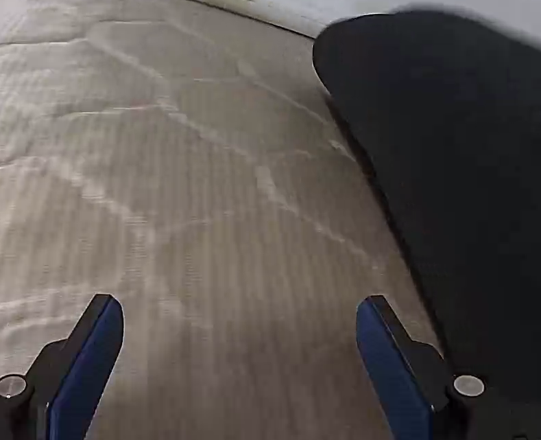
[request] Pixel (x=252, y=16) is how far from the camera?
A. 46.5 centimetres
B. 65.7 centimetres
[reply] A
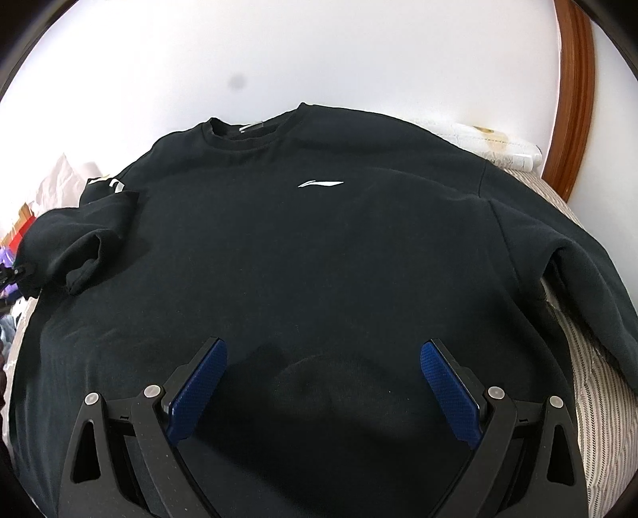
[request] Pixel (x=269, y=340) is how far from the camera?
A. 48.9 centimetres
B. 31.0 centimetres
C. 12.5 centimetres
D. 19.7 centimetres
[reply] C
